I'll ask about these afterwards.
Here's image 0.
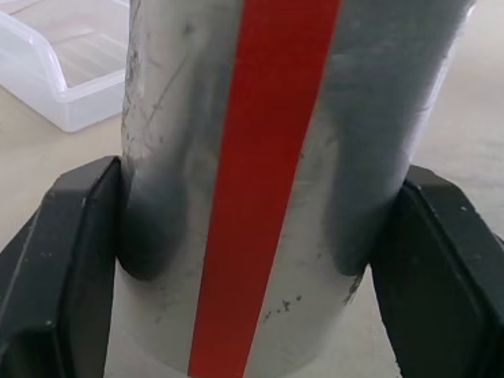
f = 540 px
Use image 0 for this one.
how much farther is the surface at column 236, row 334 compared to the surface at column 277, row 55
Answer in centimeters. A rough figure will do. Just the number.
3
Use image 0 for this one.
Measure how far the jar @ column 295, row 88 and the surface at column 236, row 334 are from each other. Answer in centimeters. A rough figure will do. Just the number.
4
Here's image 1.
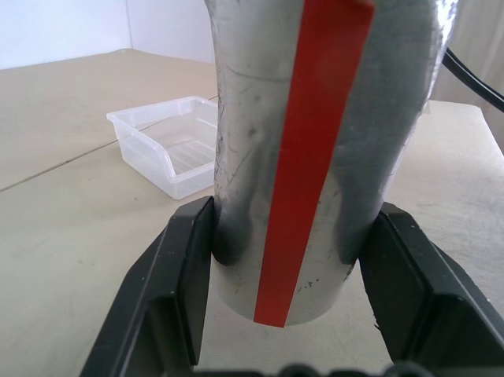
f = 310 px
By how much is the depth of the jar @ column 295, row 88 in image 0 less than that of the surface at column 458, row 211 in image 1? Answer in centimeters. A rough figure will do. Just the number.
18
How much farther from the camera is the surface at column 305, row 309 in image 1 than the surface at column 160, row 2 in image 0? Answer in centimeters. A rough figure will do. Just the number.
3
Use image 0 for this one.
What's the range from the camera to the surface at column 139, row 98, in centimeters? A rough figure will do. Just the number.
7
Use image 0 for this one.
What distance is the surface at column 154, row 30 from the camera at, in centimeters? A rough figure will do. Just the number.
6
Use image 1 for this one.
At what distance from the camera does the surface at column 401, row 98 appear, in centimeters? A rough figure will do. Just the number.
6
